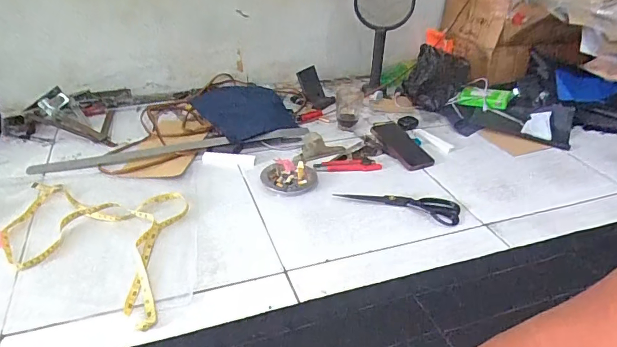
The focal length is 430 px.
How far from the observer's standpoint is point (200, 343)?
565 mm

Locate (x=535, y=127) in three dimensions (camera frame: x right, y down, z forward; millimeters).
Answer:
(614, -123, 1162)

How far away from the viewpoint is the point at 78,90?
1120 millimetres

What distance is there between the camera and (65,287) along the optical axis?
0.62 metres

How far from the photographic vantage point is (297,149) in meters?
1.00

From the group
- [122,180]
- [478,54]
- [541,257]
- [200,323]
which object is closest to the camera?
[200,323]

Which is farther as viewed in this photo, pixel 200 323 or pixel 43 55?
pixel 43 55

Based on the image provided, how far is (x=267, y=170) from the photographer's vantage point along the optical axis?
0.89 m

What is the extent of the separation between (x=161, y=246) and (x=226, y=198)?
16.5 centimetres

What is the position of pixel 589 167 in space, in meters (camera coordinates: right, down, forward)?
(0.671, -0.013, 1.027)

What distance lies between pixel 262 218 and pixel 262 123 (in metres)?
0.30

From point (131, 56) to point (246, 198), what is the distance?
0.57 m

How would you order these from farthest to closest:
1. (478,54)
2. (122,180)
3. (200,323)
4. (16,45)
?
(478,54) → (16,45) → (122,180) → (200,323)

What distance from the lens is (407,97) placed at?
1295mm

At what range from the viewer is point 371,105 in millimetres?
1253

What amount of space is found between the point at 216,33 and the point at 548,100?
3.241 feet

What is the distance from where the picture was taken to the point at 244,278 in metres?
0.67

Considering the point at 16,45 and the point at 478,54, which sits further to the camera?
the point at 478,54

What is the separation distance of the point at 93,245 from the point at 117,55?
596 millimetres

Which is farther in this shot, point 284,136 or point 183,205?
point 284,136

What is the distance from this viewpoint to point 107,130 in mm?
1044

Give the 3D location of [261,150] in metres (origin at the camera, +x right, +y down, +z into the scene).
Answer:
(-0.111, -0.054, 0.995)

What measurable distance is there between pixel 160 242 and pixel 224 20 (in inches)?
29.20
